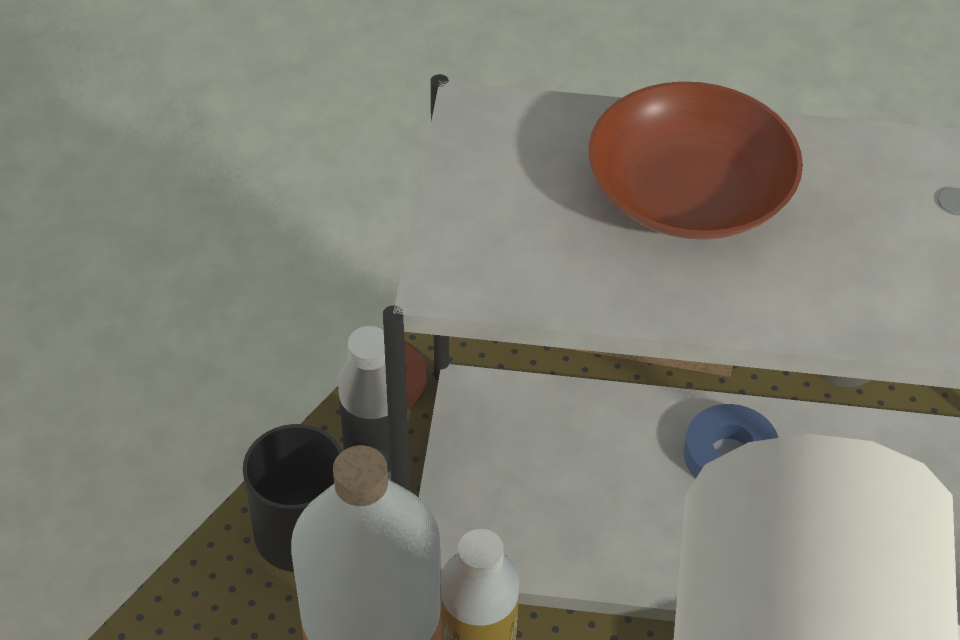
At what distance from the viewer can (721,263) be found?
99.8 cm

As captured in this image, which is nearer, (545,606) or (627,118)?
(627,118)

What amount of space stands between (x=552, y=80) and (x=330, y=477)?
4.487 ft

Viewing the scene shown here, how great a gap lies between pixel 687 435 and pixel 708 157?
0.293 meters

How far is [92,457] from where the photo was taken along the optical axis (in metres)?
2.059

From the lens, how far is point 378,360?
1.175 m

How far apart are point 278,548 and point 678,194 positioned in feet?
1.335

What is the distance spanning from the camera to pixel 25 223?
2305 millimetres

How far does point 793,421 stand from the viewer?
1303mm

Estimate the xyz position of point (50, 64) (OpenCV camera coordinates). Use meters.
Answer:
(-0.652, -0.388, 2.510)

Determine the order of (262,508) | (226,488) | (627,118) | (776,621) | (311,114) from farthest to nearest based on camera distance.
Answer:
(311,114), (226,488), (262,508), (627,118), (776,621)

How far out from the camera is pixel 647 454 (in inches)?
50.46

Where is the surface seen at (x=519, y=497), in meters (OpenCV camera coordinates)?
(0.030, 0.135, 1.255)

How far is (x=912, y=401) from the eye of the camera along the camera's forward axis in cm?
133.7

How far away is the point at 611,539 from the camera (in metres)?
1.233

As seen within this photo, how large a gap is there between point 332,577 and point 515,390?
400 mm

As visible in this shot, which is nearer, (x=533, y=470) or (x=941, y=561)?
(x=941, y=561)
